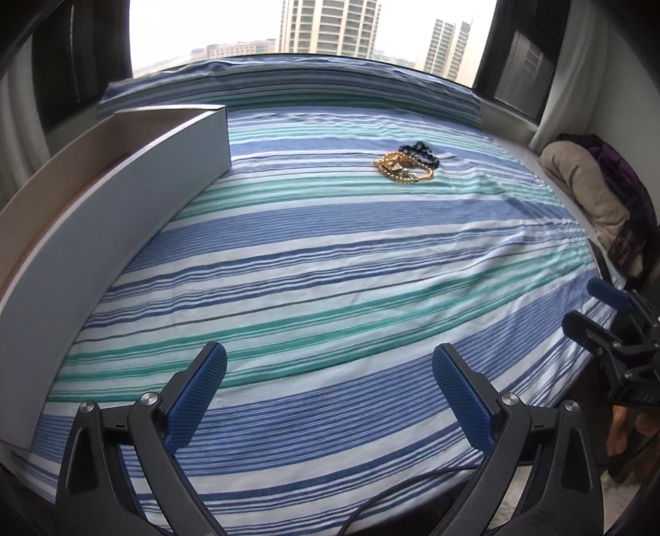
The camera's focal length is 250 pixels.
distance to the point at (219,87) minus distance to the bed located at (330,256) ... 0.19 metres
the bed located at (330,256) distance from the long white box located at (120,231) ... 0.23 metres
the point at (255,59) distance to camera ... 0.47 metres
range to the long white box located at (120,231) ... 0.19 metres
